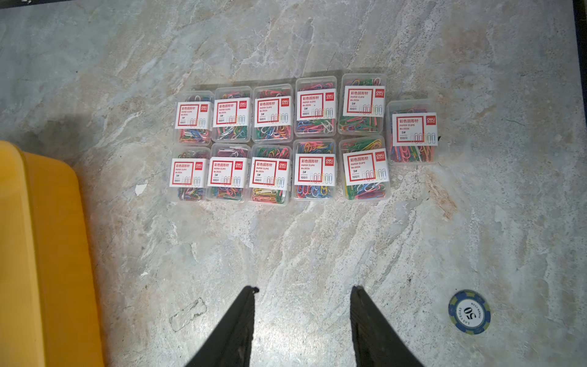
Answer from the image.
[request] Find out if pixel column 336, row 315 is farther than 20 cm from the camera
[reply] yes
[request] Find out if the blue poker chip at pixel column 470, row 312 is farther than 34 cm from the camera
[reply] no
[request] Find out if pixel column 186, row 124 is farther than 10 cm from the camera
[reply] yes
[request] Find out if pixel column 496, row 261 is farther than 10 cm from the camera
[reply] yes
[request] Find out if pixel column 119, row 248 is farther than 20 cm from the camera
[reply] yes
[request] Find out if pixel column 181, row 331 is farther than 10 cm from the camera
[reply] yes
